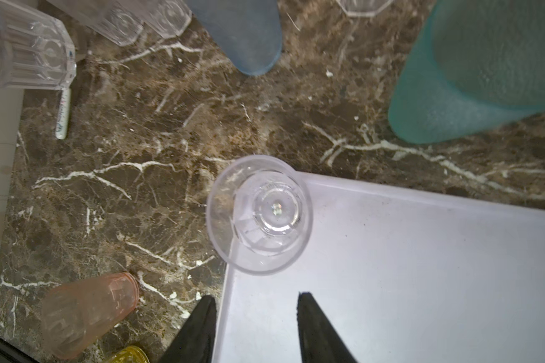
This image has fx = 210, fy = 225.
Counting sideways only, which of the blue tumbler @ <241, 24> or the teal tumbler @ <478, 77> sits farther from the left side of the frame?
the teal tumbler
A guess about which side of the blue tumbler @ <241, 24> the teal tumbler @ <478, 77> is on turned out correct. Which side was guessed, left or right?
right
